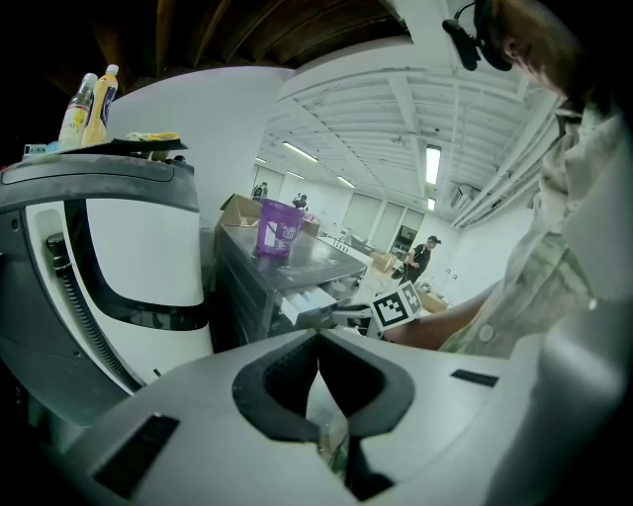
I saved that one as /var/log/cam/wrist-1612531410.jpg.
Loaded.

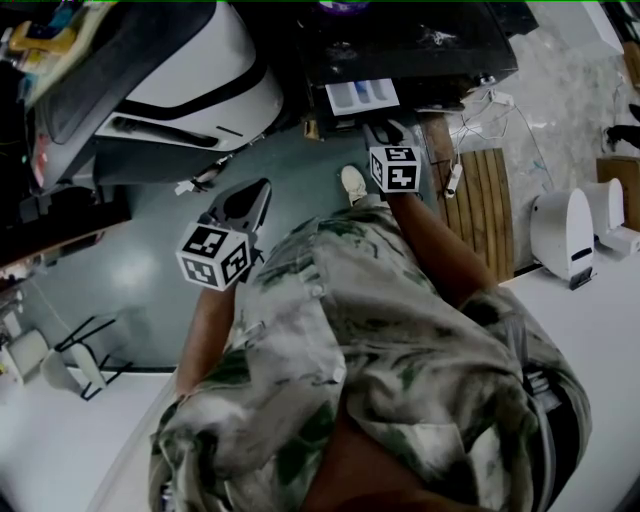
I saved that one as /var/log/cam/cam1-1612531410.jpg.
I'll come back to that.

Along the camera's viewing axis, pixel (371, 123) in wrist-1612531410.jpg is 1.81 metres out.
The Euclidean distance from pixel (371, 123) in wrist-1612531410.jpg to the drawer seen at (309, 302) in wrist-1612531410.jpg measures 2.78 metres.
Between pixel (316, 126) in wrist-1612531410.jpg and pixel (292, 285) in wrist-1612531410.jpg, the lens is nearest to pixel (292, 285) in wrist-1612531410.jpg.
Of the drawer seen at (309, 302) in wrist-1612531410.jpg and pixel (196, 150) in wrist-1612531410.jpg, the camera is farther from pixel (196, 150) in wrist-1612531410.jpg.
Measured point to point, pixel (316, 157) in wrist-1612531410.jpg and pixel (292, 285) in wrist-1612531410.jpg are 4.80 metres apart.
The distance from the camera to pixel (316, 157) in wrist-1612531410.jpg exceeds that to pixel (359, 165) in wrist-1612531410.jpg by 0.55 metres.
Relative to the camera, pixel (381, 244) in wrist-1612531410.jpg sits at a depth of 4.96 metres.
